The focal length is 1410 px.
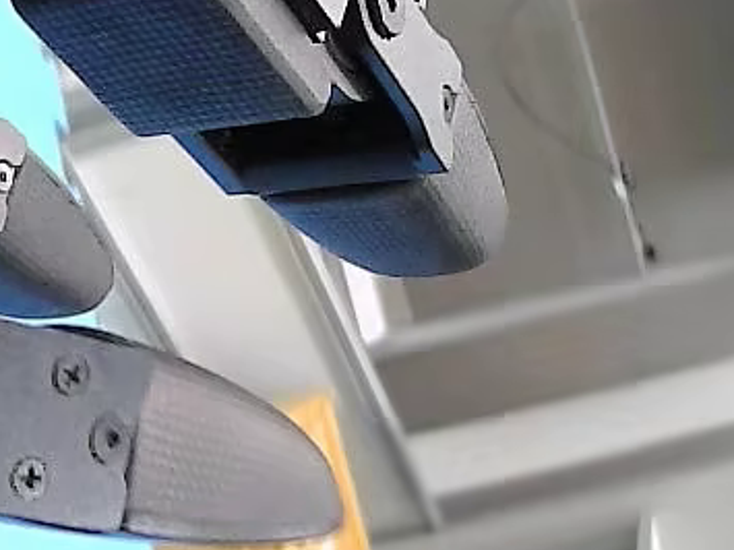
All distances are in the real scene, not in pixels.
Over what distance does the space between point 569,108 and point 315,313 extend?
75.0 cm

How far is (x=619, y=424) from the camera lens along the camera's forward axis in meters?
2.616

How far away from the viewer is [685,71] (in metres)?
2.575

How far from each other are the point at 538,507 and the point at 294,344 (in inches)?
21.50

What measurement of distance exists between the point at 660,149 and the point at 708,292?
284 mm

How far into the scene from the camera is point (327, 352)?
219.7cm

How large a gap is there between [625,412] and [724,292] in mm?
298

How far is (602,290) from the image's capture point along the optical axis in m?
2.462

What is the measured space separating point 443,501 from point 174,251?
88.2 centimetres

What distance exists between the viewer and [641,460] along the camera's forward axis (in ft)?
8.542

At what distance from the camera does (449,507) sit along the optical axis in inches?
104.61

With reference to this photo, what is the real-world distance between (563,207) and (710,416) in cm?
48.8

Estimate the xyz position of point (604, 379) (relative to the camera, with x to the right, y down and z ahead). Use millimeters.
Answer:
(452, 195, 2626)

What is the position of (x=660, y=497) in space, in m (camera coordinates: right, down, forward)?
(0.500, 0.371, 2.300)

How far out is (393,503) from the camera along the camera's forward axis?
2.443m

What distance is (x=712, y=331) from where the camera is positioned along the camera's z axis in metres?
2.595

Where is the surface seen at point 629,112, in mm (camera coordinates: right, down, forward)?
(497, -307, 2589)

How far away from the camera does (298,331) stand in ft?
7.099
